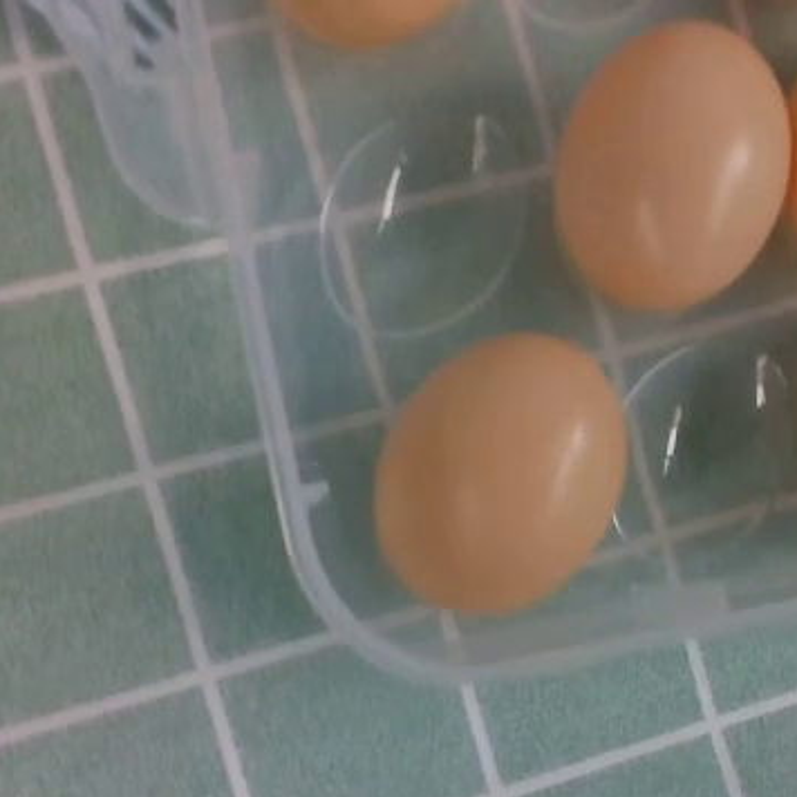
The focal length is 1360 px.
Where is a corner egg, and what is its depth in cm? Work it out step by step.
Pixel: (504, 473)
Endpoints: (500, 336), (500, 612)
Span in pixels = 612 − 336 = 276 px
Actual span ≈ 5.0 cm
Distance = focal length × actual span ÷ span in pixels = 1360 × 5.0 ÷ 276 = 24.6 cm
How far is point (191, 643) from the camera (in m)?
0.27
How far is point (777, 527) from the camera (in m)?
0.28
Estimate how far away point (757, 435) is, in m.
0.28
